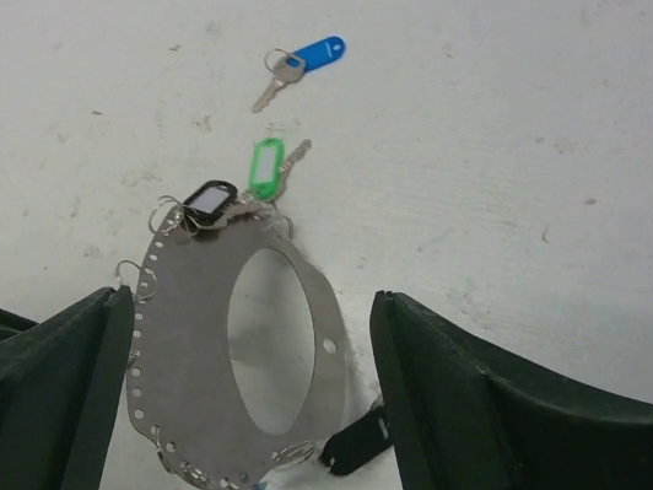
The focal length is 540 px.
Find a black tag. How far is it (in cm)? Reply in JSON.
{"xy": [354, 447], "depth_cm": 28.2}
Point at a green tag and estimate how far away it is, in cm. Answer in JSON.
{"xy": [266, 161], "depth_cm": 38.0}
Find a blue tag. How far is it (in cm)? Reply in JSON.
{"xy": [324, 52], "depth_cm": 39.2}
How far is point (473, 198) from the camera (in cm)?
30.7
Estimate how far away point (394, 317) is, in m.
0.13
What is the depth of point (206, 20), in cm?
46.5
